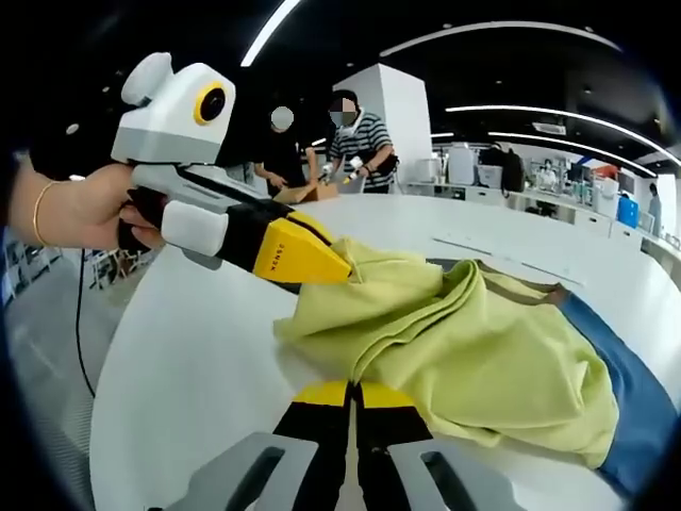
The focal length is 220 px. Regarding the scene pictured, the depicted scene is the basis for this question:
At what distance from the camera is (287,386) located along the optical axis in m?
0.135

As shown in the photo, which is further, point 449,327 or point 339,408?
point 449,327

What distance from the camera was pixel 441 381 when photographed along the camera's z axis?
102 mm

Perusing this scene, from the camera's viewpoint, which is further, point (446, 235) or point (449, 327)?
point (446, 235)

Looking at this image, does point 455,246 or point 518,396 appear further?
point 455,246

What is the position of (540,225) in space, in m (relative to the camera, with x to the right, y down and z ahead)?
(0.567, -0.152, 0.483)

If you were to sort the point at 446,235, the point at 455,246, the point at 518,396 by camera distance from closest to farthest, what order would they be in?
the point at 518,396, the point at 455,246, the point at 446,235

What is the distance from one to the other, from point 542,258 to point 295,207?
1047mm

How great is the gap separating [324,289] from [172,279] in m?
0.407

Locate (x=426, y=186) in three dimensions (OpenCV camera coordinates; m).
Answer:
(0.975, -1.140, 2.609)

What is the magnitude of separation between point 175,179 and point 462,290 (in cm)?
18.4

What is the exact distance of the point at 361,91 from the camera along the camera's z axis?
224.3 cm

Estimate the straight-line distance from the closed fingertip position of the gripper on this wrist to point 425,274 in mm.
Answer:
66

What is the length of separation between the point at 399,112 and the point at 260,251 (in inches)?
121.20

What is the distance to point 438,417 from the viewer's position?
90 millimetres

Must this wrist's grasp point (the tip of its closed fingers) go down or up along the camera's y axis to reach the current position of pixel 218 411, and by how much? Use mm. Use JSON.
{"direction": "down", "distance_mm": 36}

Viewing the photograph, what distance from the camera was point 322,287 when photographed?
4.97 inches

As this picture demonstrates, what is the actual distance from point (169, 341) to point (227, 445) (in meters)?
0.156

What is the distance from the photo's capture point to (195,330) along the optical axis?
0.198 metres

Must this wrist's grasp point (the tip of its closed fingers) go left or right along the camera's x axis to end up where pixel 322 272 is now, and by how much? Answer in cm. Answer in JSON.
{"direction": "left", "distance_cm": 2.4}

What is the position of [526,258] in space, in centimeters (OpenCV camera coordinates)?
(28.7, -2.9, 28.4)

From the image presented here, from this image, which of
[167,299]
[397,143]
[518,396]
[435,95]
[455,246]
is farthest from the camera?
[435,95]

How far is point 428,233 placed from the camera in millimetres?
434

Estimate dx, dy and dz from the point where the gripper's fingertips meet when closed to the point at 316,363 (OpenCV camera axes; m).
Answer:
(-0.035, 0.007, 0.022)

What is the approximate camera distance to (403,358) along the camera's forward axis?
0.111m

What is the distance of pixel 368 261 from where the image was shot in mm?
124

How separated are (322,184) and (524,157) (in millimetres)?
5858
